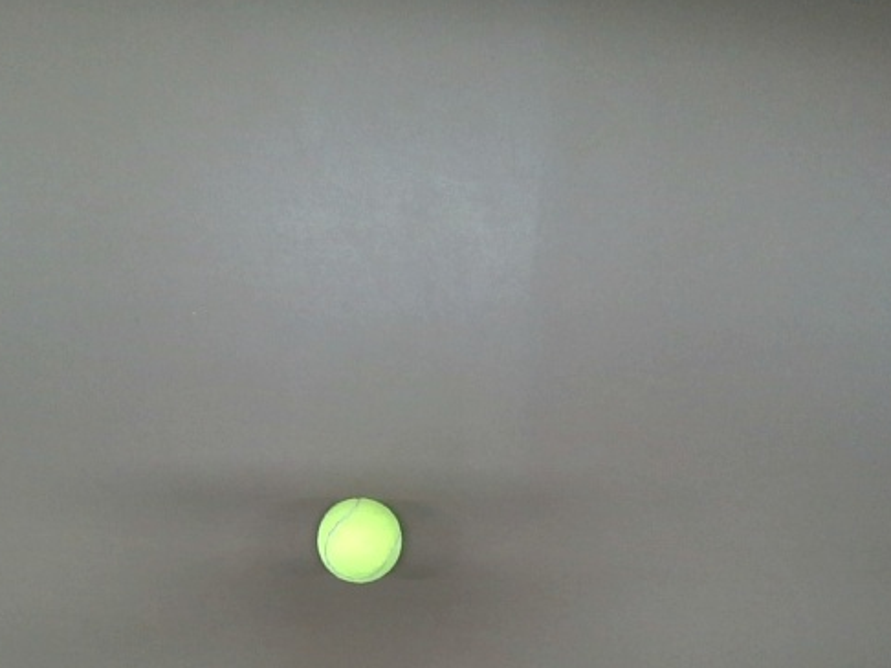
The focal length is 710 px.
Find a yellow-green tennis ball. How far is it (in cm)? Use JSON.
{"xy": [360, 538], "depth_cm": 53.6}
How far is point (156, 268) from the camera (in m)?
0.537
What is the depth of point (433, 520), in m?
0.567
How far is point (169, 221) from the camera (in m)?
0.530
